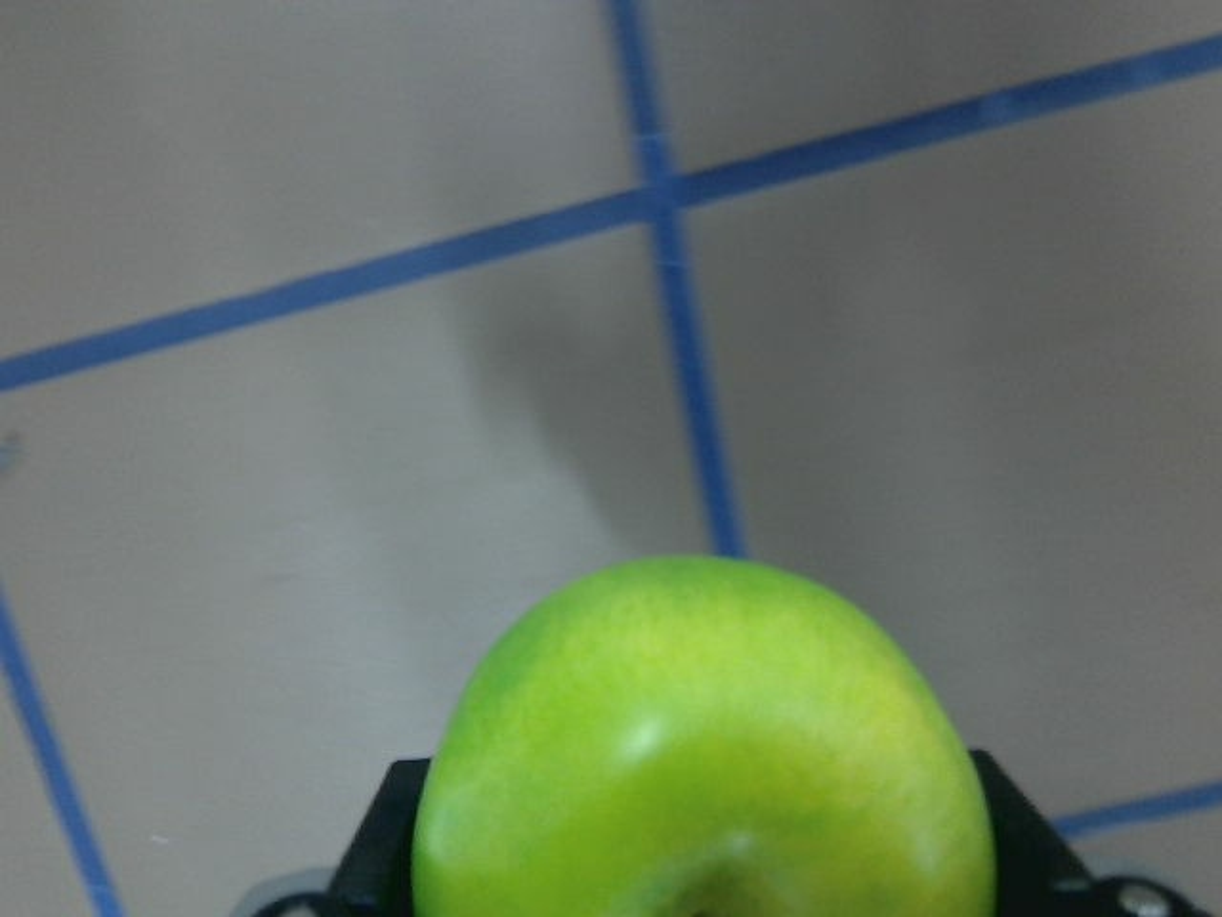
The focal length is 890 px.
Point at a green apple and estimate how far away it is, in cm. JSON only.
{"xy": [694, 736], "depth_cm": 12.8}
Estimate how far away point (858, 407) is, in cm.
29.7
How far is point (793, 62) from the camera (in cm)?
26.7
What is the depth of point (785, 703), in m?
0.131
